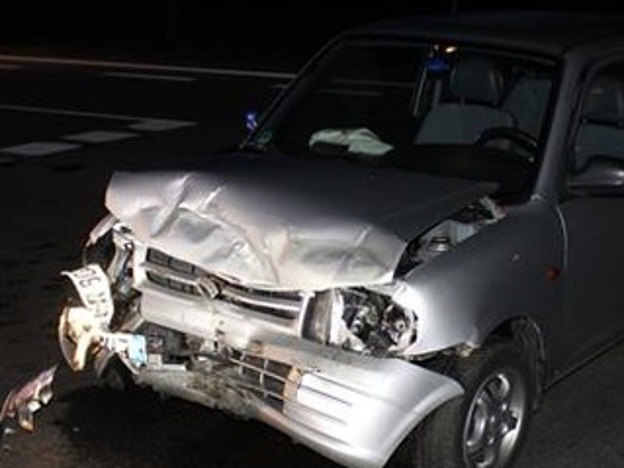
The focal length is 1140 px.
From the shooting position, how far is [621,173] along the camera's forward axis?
4604 millimetres

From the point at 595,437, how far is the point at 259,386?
1710mm

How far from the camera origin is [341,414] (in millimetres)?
4035

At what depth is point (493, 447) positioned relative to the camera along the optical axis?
179 inches

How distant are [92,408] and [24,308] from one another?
1.76 meters

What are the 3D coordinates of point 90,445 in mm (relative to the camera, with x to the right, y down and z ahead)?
(-948, 913, 4997)

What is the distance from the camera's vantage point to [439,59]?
560 cm

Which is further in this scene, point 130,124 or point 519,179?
point 130,124

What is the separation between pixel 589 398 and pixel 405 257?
5.58ft

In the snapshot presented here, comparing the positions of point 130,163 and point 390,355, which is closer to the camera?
point 390,355

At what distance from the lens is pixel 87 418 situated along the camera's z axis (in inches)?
208

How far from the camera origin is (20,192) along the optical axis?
401 inches

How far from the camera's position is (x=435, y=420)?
428 cm

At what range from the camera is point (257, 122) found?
19.0 feet

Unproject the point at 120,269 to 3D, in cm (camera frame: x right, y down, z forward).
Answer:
(-79, 15, 486)

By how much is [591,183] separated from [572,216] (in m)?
0.17

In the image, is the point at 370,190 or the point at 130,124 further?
the point at 130,124

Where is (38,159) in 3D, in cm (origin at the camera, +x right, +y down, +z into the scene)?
(-269, -72, 1169)

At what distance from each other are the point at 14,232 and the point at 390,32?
13.6 ft

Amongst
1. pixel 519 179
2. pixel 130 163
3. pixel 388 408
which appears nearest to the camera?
pixel 388 408

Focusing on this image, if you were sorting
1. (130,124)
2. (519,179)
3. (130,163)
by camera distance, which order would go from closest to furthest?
(519,179) → (130,163) → (130,124)

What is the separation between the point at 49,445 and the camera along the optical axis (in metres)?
5.01

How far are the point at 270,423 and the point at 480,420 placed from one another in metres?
0.84
